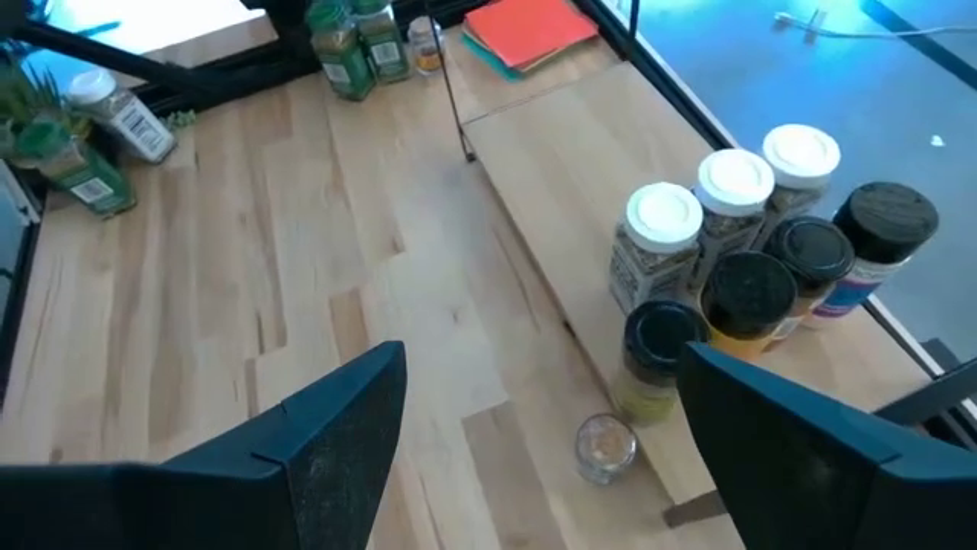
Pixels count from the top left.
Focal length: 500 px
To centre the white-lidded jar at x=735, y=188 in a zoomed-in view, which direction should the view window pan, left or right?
Right
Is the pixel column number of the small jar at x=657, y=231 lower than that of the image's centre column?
No
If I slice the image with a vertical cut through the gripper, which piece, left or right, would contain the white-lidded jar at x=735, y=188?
Right
